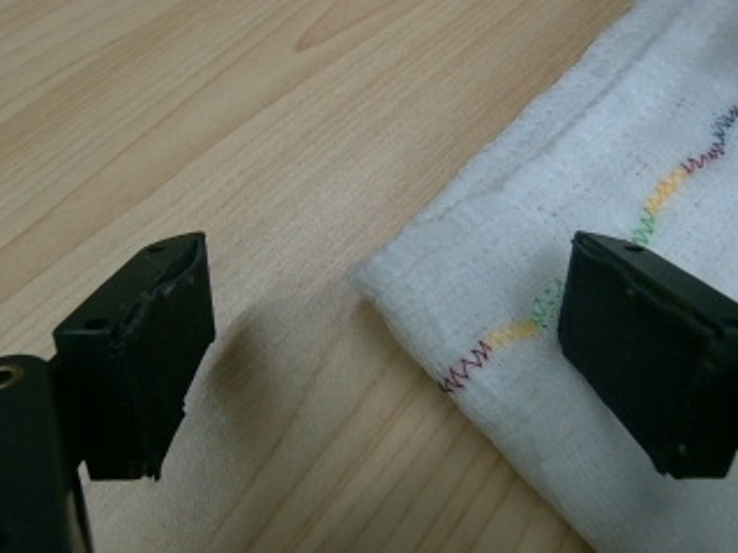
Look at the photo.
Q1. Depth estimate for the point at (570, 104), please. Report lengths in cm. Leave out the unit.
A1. 11.5

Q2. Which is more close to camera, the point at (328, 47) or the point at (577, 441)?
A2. point at (577, 441)

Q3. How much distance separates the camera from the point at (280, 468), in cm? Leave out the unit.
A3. 9.9

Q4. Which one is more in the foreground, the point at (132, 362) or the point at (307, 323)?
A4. point at (132, 362)

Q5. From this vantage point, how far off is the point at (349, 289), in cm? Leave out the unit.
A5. 11.3

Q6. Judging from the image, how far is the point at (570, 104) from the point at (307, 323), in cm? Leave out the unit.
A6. 7.8

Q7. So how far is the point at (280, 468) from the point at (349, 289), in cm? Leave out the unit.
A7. 4.1

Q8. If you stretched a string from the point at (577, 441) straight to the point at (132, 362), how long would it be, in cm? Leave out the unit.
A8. 7.0

